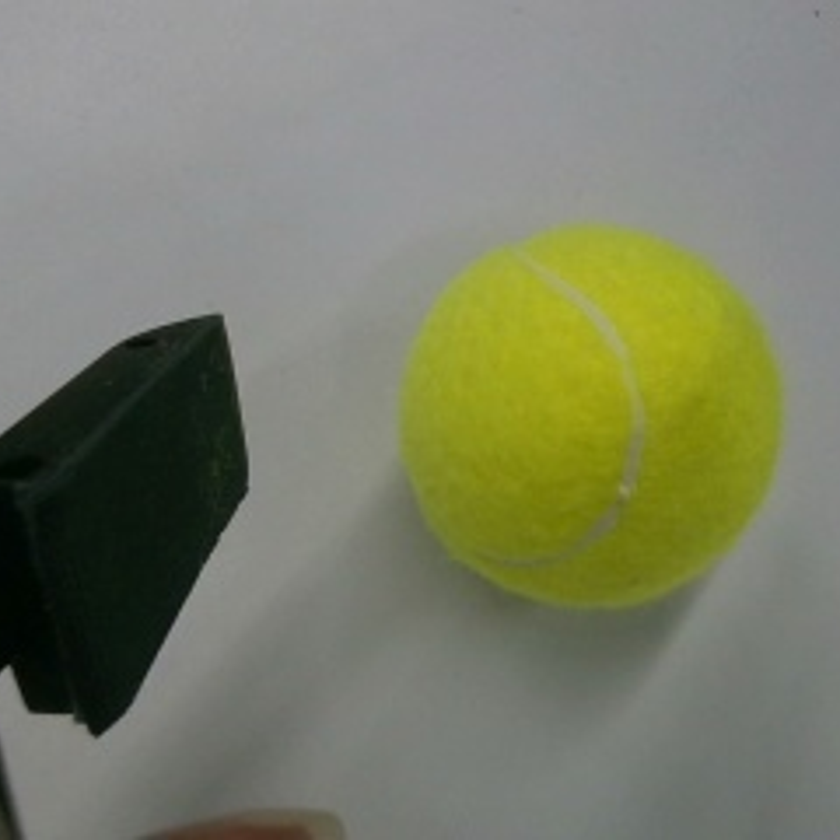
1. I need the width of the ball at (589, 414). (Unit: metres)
0.061 metres
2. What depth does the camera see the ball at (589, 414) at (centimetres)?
10.5 centimetres
